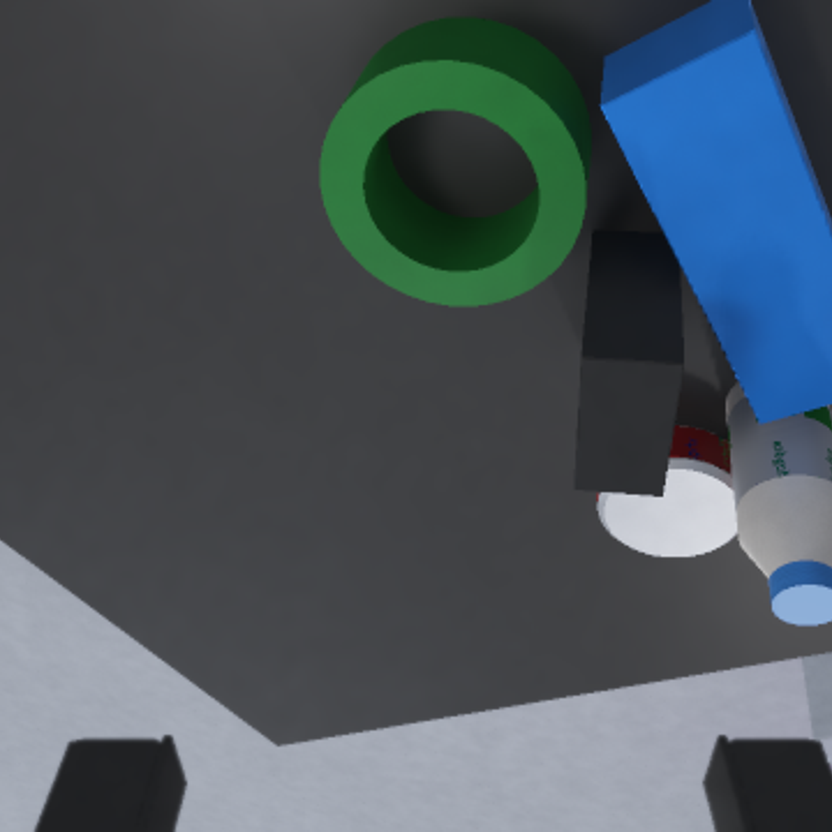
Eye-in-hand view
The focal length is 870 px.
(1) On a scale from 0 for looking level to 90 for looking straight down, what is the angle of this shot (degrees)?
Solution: 45
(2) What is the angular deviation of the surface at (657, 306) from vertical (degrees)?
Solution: 0
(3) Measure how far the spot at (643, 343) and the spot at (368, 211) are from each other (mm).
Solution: 132
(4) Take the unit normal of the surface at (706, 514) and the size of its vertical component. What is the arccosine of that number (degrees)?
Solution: 0
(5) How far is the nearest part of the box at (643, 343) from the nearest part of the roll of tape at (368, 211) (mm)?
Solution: 16
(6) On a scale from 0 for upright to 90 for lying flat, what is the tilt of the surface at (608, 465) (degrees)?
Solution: 90
